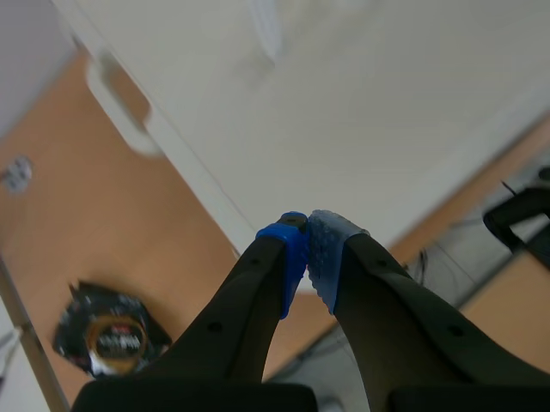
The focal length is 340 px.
The black packet at (x=106, y=330) and the surface at (x=369, y=314): distance? (Unit: centimeters) About 54.7 cm.
What's the range from the camera to the black packet at (x=106, y=330)? (Unit: centimeters) About 52.4 cm.
Is the surface at (x=356, y=296) less than 3.9 cm away from where the picture was taken? Write 1 for yes and 0 for no. 0
distance camera the surface at (x=317, y=84)
(Unit: centimeters) About 25.9 cm.
nearer the camera? the surface at (x=456, y=202) or the surface at (x=369, y=314) The surface at (x=369, y=314).
